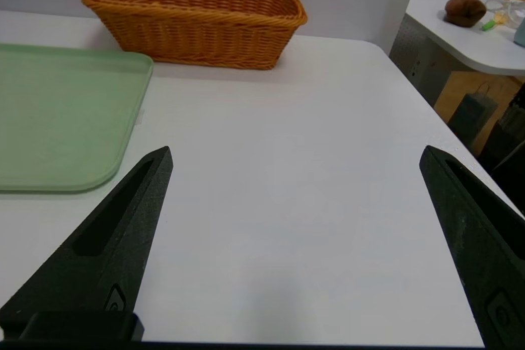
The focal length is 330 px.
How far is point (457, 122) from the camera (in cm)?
159.5
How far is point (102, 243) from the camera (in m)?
0.081
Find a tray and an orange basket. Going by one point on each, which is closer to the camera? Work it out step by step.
Tray: pixel (27, 118), depth ≈ 34.4 cm
Orange basket: pixel (199, 32), depth ≈ 43.5 cm
Depths: 34.4 < 43.5
Closer: tray
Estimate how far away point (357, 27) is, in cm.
63.1
